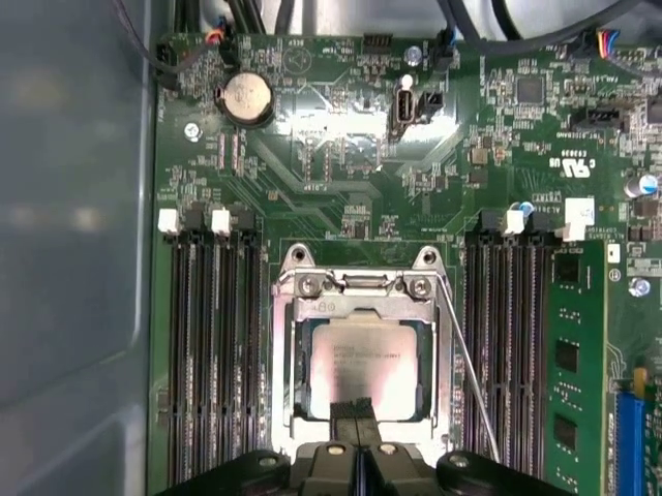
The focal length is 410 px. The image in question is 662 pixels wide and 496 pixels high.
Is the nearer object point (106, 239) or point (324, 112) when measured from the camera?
point (106, 239)

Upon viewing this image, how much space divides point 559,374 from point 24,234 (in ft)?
0.614

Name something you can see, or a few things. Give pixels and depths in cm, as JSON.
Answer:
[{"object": "thin metal locking lever", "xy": [470, 365], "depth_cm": 17.3}, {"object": "cpu cover", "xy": [361, 293], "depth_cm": 16.9}]

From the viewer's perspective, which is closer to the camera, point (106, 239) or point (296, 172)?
point (106, 239)

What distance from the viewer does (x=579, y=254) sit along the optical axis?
15.5 centimetres

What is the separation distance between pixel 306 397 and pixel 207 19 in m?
0.180

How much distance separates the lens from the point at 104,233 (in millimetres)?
142

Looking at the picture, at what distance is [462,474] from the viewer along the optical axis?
0.100 metres

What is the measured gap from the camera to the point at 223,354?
0.172 metres

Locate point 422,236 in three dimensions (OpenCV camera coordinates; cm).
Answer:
(4.0, -0.7, 17.6)

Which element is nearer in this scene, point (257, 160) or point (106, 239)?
point (106, 239)

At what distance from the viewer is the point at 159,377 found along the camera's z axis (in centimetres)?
17.2

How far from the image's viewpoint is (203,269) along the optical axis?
0.172 meters

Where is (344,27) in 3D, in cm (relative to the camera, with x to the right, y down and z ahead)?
(0.8, -10.6, 19.2)

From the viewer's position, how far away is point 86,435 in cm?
13.4

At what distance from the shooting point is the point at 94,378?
137 millimetres

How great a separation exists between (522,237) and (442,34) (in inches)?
3.47

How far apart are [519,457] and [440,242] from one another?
9.7cm
